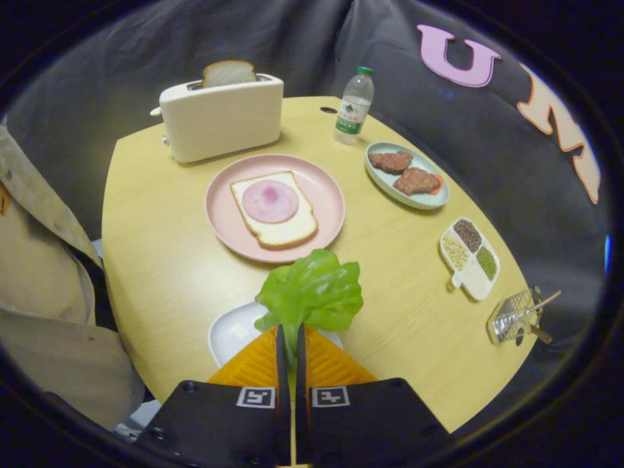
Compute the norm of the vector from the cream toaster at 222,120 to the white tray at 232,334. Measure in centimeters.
around 36.1 centimeters

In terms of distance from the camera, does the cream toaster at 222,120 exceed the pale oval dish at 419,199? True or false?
false

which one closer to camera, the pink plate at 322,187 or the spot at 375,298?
the spot at 375,298

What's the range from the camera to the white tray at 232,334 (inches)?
around 8.4 inches

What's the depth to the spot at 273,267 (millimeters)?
around 272 millimeters

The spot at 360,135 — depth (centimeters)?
around 50.7 centimeters

